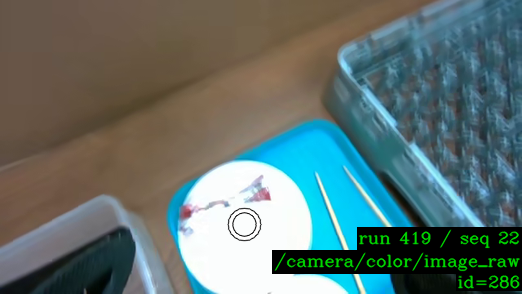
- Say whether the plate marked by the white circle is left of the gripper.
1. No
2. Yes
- 2. Yes
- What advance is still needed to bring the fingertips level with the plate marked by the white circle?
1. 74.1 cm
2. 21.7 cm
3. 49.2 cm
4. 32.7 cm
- 2. 21.7 cm
